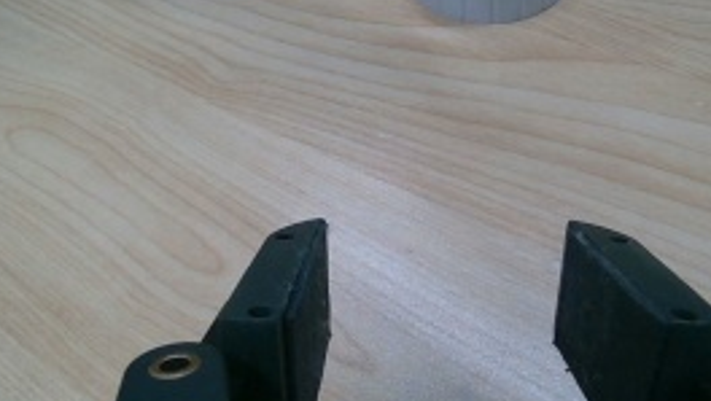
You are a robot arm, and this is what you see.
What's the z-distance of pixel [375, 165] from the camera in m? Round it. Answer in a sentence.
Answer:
The camera sees pixel [375, 165] at a depth of 0.17 m.
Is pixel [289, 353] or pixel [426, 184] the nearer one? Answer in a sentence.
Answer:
Pixel [289, 353] and pixel [426, 184] differ in depth, and the closer of them is pixel [289, 353].
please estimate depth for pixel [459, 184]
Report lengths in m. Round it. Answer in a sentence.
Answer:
Pixel [459, 184] is at a depth of 0.16 m.
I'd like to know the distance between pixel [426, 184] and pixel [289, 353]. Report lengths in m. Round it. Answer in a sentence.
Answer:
The estimated distance from pixel [289, 353] to pixel [426, 184] is 0.10 m.
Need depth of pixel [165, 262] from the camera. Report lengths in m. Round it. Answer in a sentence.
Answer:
The photo places pixel [165, 262] at a depth of 0.16 m.
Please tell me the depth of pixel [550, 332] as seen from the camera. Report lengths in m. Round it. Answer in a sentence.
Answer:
Pixel [550, 332] lies at roughly 0.13 m from the camera.
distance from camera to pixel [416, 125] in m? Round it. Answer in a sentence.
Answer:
From where the picture was taken, pixel [416, 125] is about 0.18 m away.
